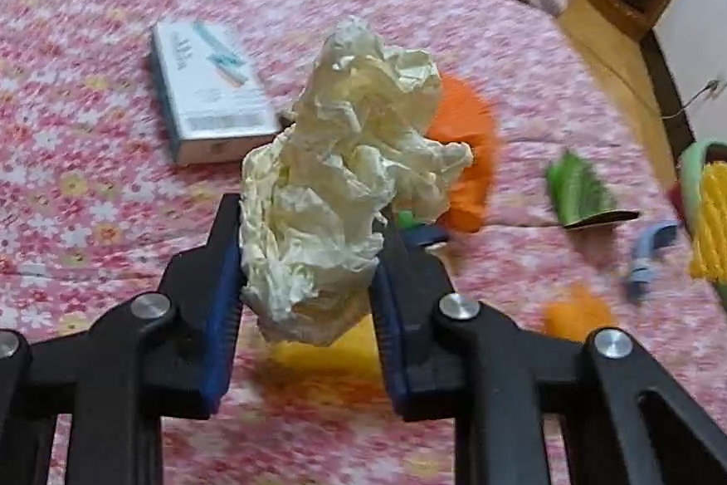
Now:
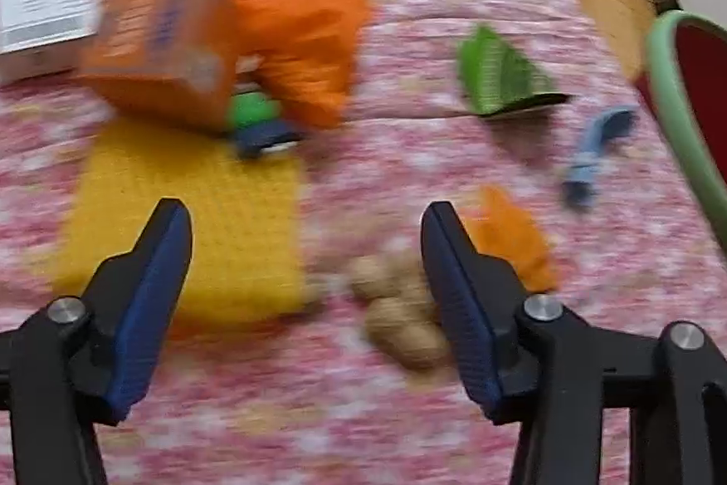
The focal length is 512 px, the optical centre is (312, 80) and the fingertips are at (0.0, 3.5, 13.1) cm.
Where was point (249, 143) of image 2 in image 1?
[415, 242]
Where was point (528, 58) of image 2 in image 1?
[599, 180]
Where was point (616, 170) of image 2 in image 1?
[660, 273]
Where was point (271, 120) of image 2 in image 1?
[428, 224]
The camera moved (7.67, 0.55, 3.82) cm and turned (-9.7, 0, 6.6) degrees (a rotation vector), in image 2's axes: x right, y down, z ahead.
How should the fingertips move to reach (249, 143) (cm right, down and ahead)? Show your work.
Same point in image 1: (415, 242)
Lens distortion: small
Corrected for the turn = (415, 242) rotated by (9.7, 0, -6.6) degrees = (424, 139)
Parallax in x = 424 − 249 = 175 px
Pixels from centre = 424 − 312 = 112 px
Depth = (focal length × move right − pixels from centre × move ahead) ÷ parallax = (512 × 7.67 − 112 × 3.82) ÷ 175 = (3927.04 − 427.84) ÷ 175 = 3499.2 ÷ 175 = 20.0 cm
Right of the camera = (x − centre x) × depth ÷ focal length = (249 − 312) × 20.0 ÷ 512 = -2.5 cm
Down from the camera = (y − centre y) × depth ÷ focal length = (143 − 80) × 20.0 ÷ 512 = 2.5 cm
Offset = (right, down, depth) − fingertips = (-2.5, 2.5, 20.0) − (0.0, 3.5, 13.1) = (-2.5, -1.0, 6.9) cm
Between the fingers? no
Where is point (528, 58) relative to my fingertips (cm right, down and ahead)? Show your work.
Same point in image 1: (599, 180)
Lens distortion: too large to triangulate
Estimated depth ≈ 27.3 cm
Right of the camera ≈ 12.3 cm
Down from the camera ≈ -1.2 cm
Offset = (right, down, depth) − fingertips = (12.3, -1.2, 27.3) − (0.0, 3.5, 13.1) = (12.3, -4.7, 14.2) cm
Between the fingers? no
